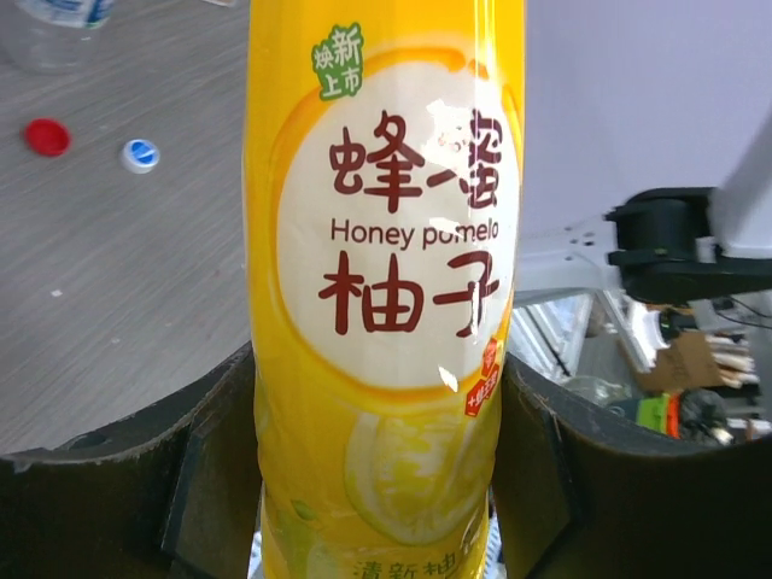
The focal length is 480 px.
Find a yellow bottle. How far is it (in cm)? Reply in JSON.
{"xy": [387, 113], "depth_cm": 7.5}
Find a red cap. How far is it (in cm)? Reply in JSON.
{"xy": [46, 135], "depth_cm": 41.7}
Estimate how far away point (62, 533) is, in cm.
5.4
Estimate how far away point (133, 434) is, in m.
0.08
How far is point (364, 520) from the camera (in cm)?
9.5
